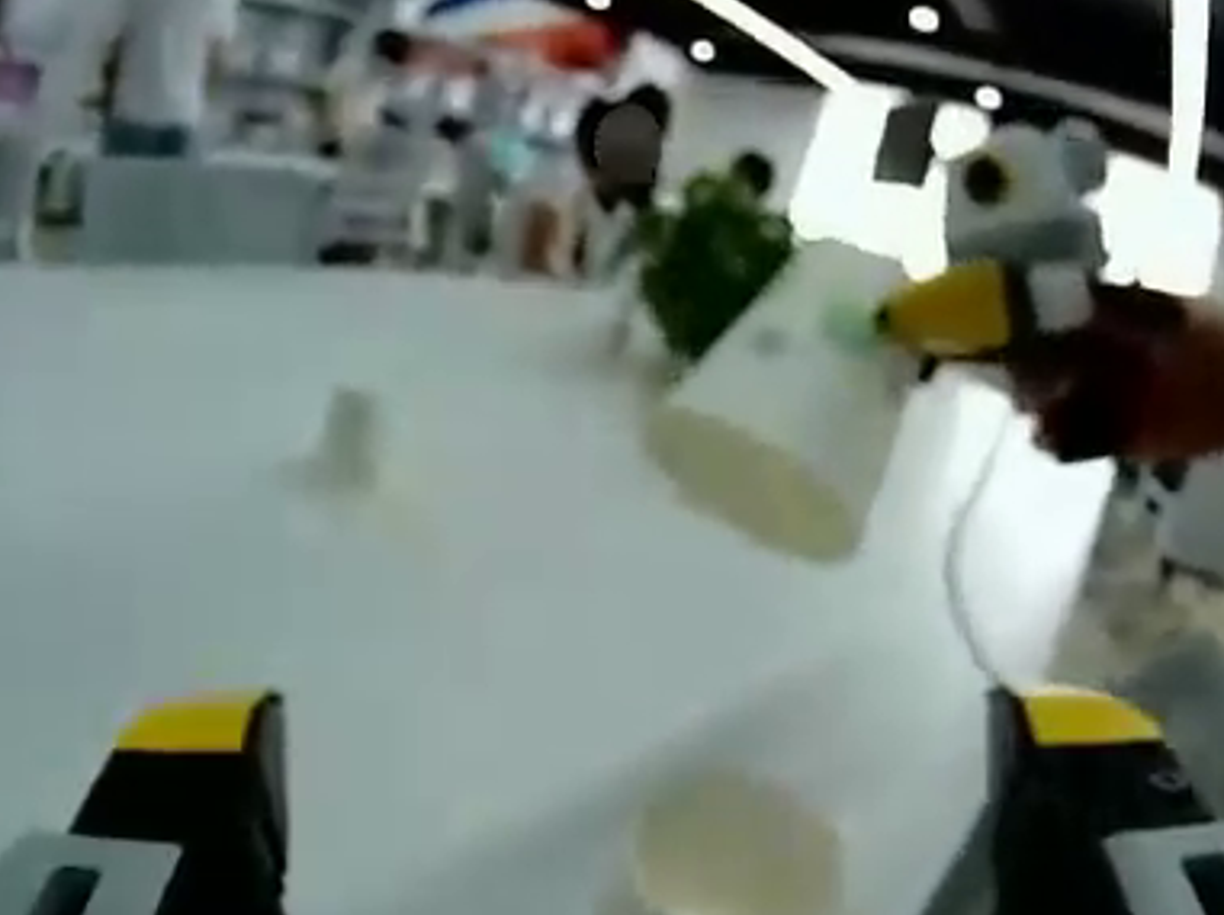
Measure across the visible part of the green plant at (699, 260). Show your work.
Real size: about 21.2 cm
Edge pixels: (653, 312), (754, 200)
Size in pixels = sqrt((754 - 653)^2 + (312 - 200)^2) = 151 px
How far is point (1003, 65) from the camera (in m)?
3.987
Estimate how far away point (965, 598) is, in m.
0.583
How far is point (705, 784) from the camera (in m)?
0.195
